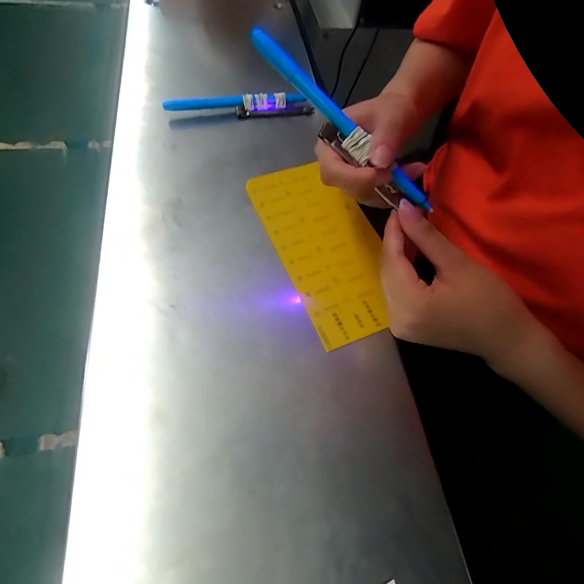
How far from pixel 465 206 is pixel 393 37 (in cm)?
45.5

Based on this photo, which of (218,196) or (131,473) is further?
(218,196)

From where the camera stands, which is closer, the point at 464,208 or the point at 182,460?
the point at 182,460

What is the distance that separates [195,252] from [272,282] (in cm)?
7.2

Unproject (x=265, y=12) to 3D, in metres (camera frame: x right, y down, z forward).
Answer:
(-0.040, -0.426, 0.529)

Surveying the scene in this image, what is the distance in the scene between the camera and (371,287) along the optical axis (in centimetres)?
30.2

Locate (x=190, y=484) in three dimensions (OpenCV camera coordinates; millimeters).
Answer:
(-65, 124, 223)

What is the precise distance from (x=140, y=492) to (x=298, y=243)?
22.4cm

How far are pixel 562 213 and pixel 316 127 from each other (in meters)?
0.27

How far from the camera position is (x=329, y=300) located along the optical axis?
0.969ft

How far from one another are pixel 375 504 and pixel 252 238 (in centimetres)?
23.1

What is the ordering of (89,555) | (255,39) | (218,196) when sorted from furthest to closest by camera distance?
(218,196) → (255,39) → (89,555)

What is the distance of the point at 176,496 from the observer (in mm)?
218

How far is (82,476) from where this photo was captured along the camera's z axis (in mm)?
218

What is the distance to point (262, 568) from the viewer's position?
20.6 cm

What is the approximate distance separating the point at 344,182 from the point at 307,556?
0.24m

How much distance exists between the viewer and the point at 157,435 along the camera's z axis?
232mm

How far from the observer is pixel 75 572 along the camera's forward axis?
19.7 centimetres

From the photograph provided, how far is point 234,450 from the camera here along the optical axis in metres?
0.24

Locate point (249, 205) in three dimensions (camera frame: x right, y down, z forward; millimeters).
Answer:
(-41, -84, 336)

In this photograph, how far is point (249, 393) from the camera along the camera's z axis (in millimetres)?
259

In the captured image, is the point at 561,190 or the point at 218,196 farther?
the point at 218,196

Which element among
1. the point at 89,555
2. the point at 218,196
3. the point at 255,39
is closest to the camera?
the point at 89,555
